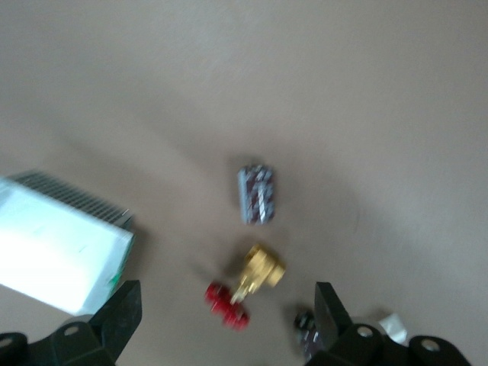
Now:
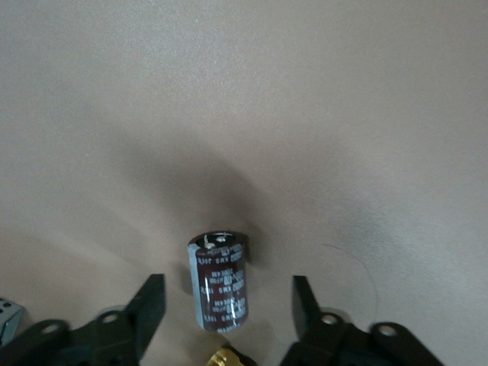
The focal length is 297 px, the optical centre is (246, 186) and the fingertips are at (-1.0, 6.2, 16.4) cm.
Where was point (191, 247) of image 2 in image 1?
[241, 173]
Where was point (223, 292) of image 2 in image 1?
[258, 198]
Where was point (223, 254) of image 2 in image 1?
[260, 173]
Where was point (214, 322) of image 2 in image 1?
[253, 219]
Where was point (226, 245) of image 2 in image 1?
[262, 168]
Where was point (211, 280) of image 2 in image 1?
[252, 192]
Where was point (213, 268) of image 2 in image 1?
[254, 183]
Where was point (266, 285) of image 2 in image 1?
[285, 201]
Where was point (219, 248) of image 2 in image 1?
[257, 170]
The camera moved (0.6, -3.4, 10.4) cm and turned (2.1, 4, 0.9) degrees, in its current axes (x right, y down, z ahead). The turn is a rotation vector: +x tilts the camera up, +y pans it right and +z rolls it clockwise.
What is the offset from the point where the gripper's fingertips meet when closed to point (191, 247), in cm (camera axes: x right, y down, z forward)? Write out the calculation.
In image 1: (241, 173)
Lens distortion: small
Corrected for the turn = (241, 173) rotated by (-2.1, -4, -0.9) degrees = (220, 184)
Parallax in y = 184 - 247 = -63 px
Pixels from centre = 184 - 186 = -2 px
Depth = (focal length · move down - pixels from centre · move ahead) / parallax = (297 · (-3.4) - (-2) · 10.4) / (-63) = (-1009.8 - (-20.8)) / (-63) = -989 / (-63) = 15.7 cm
Right of the camera = (x - centre x) · depth / focal length = (191 - 246) · 15.7 / 297 = -2.9 cm
Down from the camera = (y - centre y) · depth / focal length = (247 - 186) · 15.7 / 297 = 3.2 cm
Offset = (right, down, depth) - fingertips = (-2.9, 3.2, 15.7) - (-1.0, 6.2, 16.4) = (-1.9, -3.0, -0.7) cm
Between the fingers? no
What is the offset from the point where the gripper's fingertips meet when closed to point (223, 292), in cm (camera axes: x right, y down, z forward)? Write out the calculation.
In image 1: (258, 198)
Lens distortion: small
Corrected for the turn = (258, 198) rotated by (-2.1, -4, -0.9) degrees = (238, 209)
Parallax in y = 209 - 292 = -83 px
Pixels from centre = 209 - 186 = 23 px
Depth = (focal length · move down - pixels from centre · move ahead) / parallax = (297 · (-3.4) - 23 · 10.4) / (-83) = (-1009.8 - 239.2) / (-83) = -1249 / (-83) = 15.0 cm
Right of the camera = (x - centre x) · depth / focal length = (223 - 246) · 15.0 / 297 = -1.2 cm
Down from the camera = (y - centre y) · depth / focal length = (292 - 186) · 15.0 / 297 = 5.4 cm
Offset = (right, down, depth) - fingertips = (-1.2, 5.4, 15.0) - (-1.0, 6.2, 16.4) = (-0.2, -0.8, -1.4) cm
Between the fingers? yes
